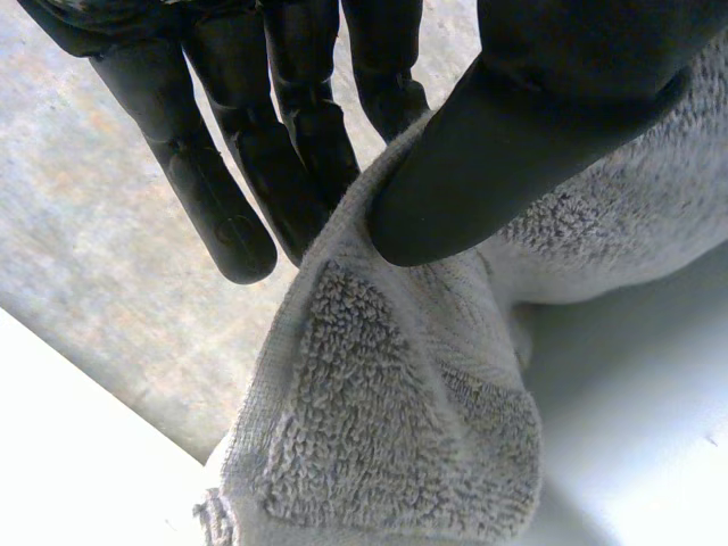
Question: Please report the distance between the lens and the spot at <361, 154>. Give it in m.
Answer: 0.682 meters.

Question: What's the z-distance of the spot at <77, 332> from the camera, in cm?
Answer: 61.7 centimeters.

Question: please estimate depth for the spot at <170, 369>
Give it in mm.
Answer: 660 millimeters.

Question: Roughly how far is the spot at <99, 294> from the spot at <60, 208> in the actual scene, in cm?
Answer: 12.3 centimeters.

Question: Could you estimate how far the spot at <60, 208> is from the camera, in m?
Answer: 0.586 meters.

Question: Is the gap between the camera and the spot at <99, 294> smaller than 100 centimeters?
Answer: Yes.

